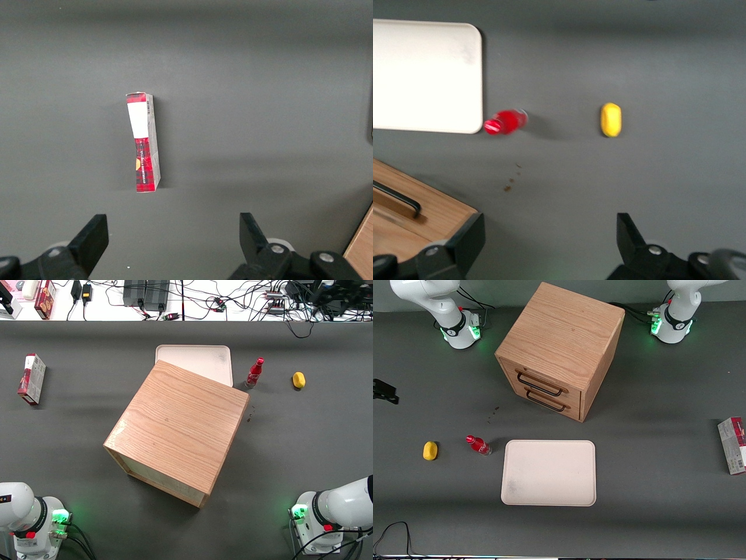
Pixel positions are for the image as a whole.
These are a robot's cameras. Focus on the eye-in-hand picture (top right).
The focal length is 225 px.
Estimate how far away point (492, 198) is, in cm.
62.3
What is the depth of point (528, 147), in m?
0.593
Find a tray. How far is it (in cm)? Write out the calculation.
Pixel: (425, 75)
Edges: (428, 21), (428, 131)
Span in pixels = 131 - 21 = 110 px
Actual span: about 27.2 cm
Depth = focal length * actual span / span in pixels = 225 * 27.2 / 110 = 55.6 cm
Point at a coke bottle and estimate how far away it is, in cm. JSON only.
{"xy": [505, 122], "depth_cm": 43.3}
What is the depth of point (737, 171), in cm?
58.7
